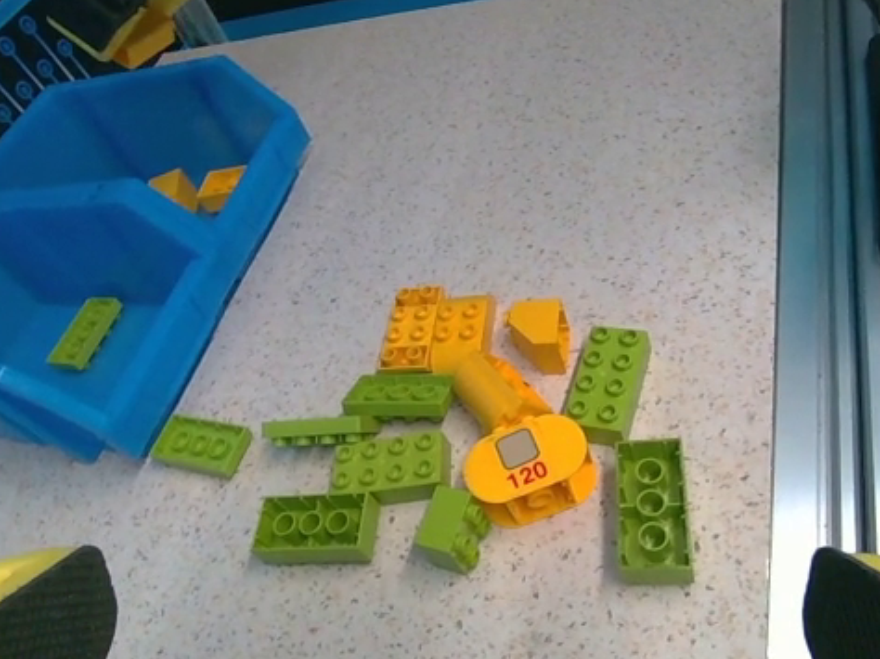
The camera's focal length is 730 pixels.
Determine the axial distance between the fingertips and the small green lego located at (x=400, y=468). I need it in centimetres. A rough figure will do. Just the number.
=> 24
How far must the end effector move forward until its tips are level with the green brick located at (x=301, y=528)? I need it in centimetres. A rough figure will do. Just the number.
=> 22
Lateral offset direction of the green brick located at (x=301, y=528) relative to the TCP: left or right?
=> left
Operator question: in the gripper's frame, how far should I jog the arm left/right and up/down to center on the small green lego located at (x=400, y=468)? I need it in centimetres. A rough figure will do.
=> 3 left, then 17 down
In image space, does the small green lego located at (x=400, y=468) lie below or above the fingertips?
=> above
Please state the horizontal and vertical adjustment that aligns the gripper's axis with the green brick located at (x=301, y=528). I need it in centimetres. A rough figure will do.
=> 8 left, then 20 down
